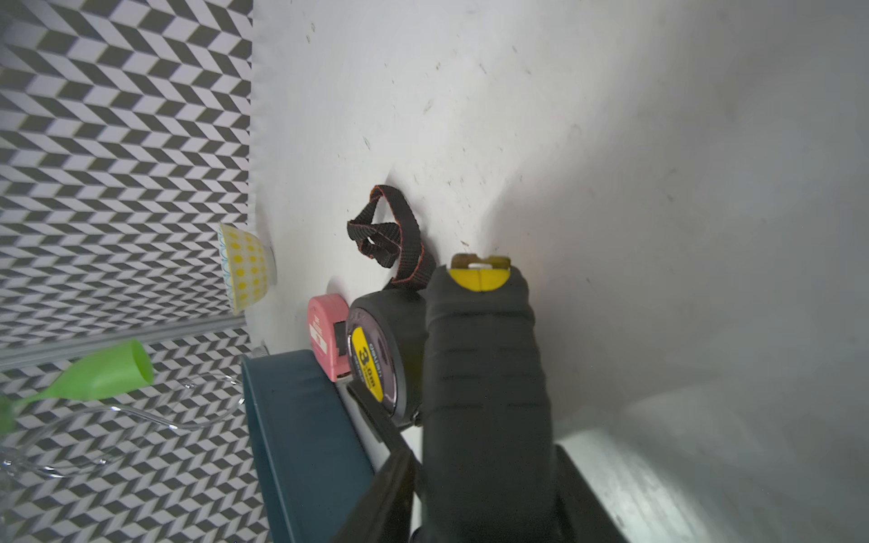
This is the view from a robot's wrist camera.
Prompt: If the end effector should aim straight at the yellow label at column 360, row 342, what in-plane move is needed (centimetres)? Reply in plain English.
Response: Translate 4.7 centimetres to the left and 0.3 centimetres up.

